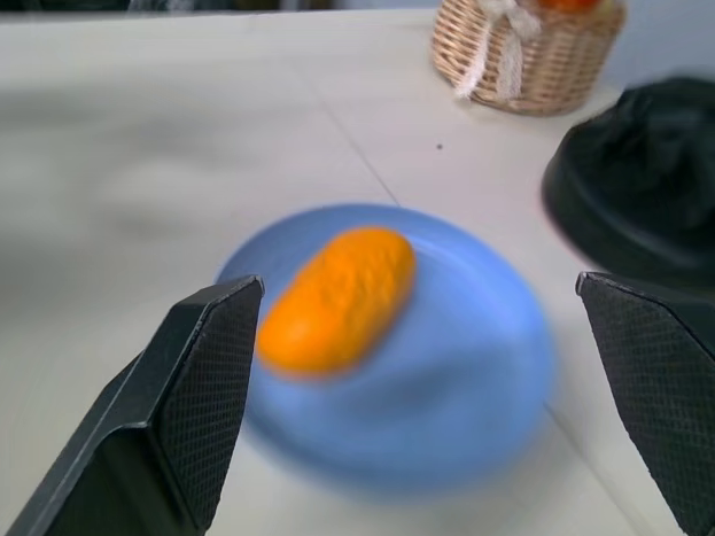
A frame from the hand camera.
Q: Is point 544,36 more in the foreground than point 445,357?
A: no
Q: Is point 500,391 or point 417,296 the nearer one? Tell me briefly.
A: Point 500,391 is closer.
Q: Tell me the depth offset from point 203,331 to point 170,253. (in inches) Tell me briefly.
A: By about 8.5 inches.
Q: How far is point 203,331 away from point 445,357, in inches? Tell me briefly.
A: Best guess: 8.0 inches.
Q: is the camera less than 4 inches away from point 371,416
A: no
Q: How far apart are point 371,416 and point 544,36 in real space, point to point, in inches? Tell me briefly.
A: ~15.7 inches
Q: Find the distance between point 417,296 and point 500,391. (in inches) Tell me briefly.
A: That's roughly 3.0 inches.
